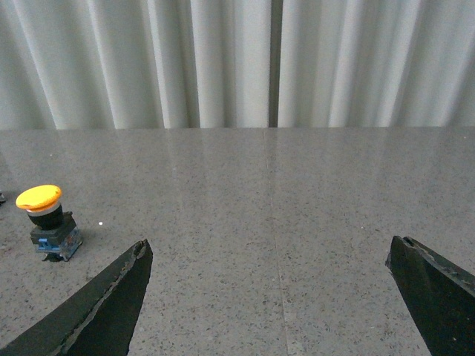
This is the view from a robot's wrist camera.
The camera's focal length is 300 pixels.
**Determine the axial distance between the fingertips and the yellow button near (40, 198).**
Approximately 0.163m.

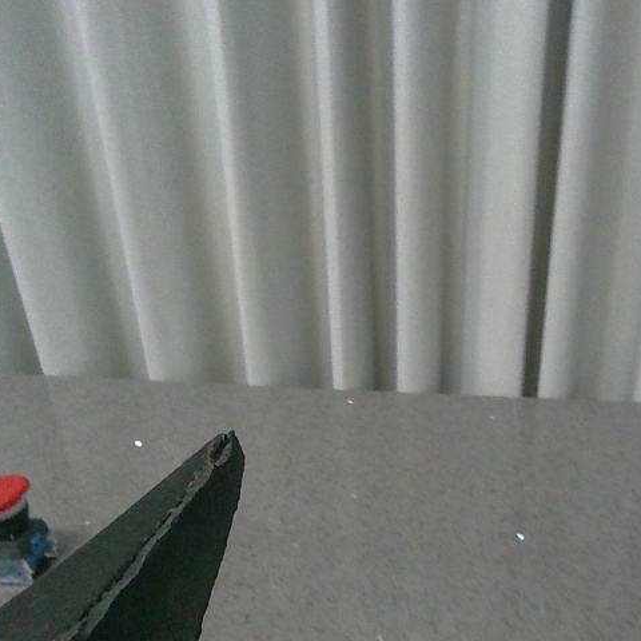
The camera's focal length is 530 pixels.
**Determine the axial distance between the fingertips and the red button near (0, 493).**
Approximately 0.189m.

